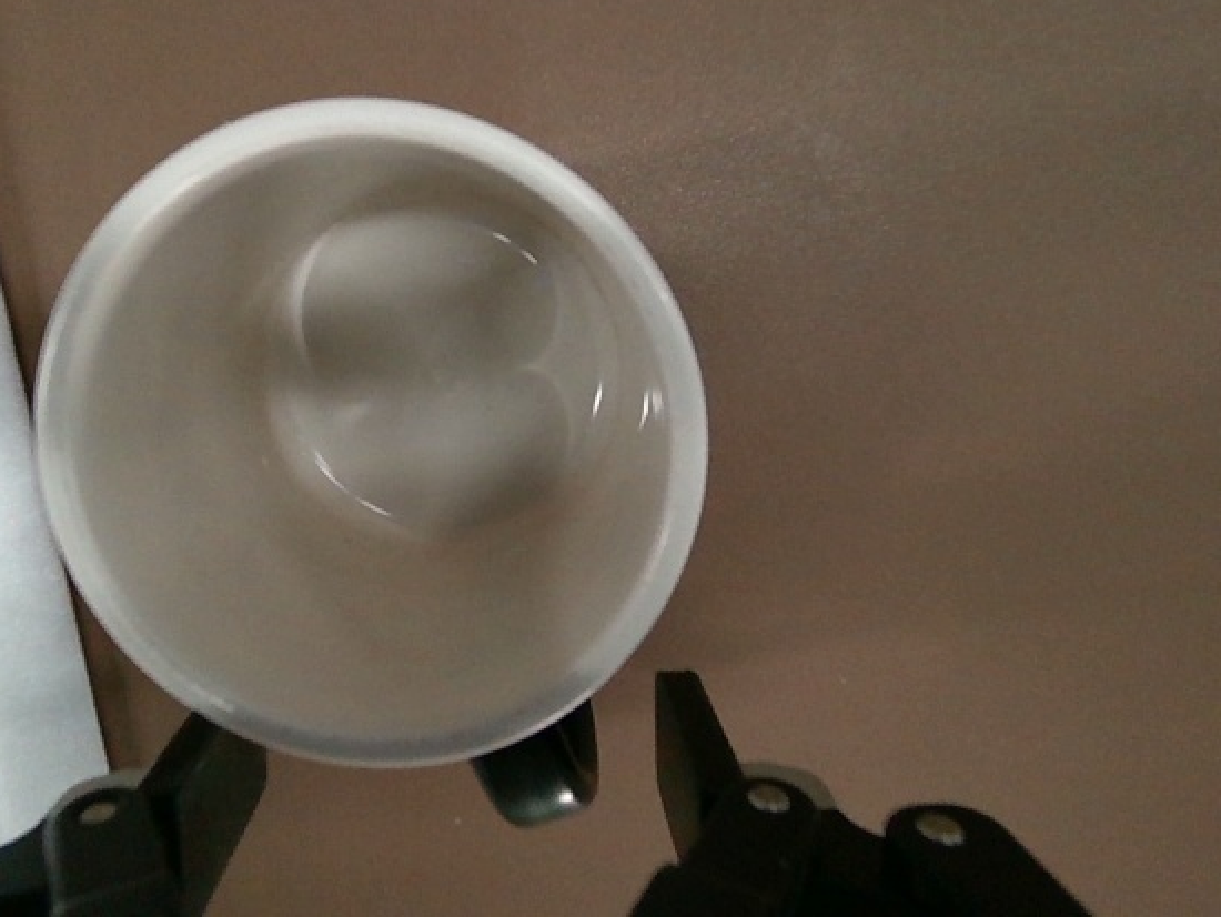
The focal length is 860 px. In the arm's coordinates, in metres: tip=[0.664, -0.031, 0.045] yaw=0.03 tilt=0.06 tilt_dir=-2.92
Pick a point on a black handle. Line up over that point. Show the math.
Black handle: pixel (545, 773)
Spot straight below the gripper: (483, 600)
Error right in the image ≈ 0.017 m
Error up in the image ≈ -0.012 m
Image right, in the arm's axes = (cos(yaw), sin(yaw)) = (cos(0.03), sin(0.03)) = (1.000, 0.030)
Image up, in the arm's axes = (-sin(yaw), cos(yaw)) = (-0.030, 1.000)
Move = error right × image right + error up × image up = 0.017 × (1.000, 0.030) + (-0.012) × (-0.030, 1.000) = (0.017, -0.011) m
Target = tip + move = (0.664, -0.031) + (0.017, -0.011) = (0.681, -0.042) m
Distance to move = √(0.017² + (-0.011)²) = 0.02025 m
Already lined up (within 0.02 m)? 0.02025 ≥ 0.02, so no
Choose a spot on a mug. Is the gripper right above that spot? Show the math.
Mug: pixel (369, 429)
Spot straight below the gripper: (483, 600)
Error right in the image ≈ -0.027 m
Error up in the image ≈ 0.044 m
Image right, in the arm's axes = (cos(yaw), sin(yaw)) = (cos(0.03), sin(0.03)) = (1.000, 0.030)
Image up, in the arm's axes = (-sin(yaw), cos(yaw)) = (-0.030, 1.000)
Move = error right × image right + error up × image up = -0.027 × (1.000, 0.030) + 0.044 × (-0.030, 1.000) = (-0.028, 0.043) m
Target = tip + move = (0.664, -0.031) + (-0.028, 0.043) = (0.636, 0.012) m
Distance to move = √((-0.028)² + 0.043²) = 0.051 m
Lined up (within 0.02 m)? 0.051 ≥ 0.02, so no
